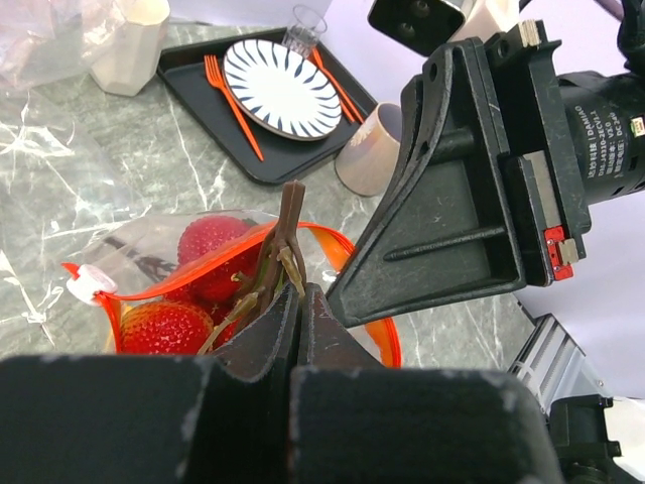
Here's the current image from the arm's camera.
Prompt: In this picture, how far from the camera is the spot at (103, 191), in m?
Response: 0.414 m.

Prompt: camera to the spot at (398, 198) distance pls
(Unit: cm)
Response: 15.7 cm.

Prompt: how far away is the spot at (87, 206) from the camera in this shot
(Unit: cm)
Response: 39.8 cm.

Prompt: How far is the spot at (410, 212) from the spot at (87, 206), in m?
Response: 0.364 m.

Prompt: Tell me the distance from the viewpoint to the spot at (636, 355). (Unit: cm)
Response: 64.2 cm.

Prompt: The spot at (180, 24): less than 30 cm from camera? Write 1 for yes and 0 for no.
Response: 0

